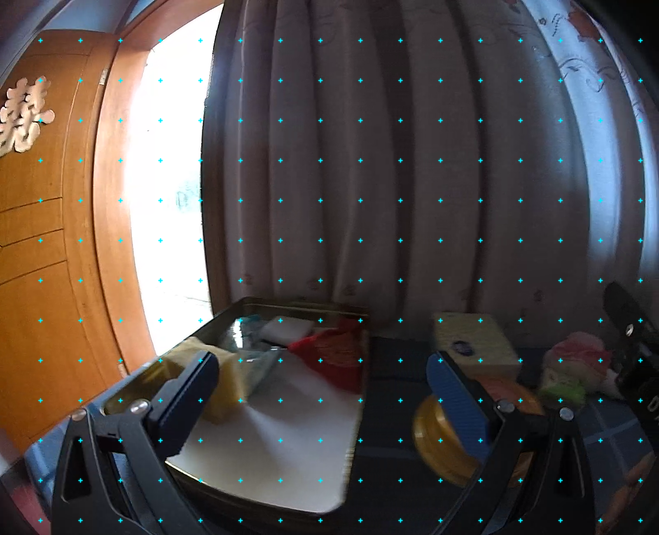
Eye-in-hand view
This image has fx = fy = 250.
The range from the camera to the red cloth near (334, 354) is 246 millimeters.
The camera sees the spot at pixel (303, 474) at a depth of 145 millimeters.
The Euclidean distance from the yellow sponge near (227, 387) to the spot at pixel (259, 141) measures 292 millimeters.
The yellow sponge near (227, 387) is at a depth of 194 millimeters.
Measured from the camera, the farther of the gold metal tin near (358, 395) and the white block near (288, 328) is the white block.
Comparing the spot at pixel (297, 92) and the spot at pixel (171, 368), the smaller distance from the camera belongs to the spot at pixel (171, 368).
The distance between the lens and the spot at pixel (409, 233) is 303 millimeters.
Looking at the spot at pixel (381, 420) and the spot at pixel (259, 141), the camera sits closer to the spot at pixel (381, 420).
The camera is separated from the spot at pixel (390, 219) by 295 millimeters.
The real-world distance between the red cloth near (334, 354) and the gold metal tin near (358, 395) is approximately 49 millimeters.
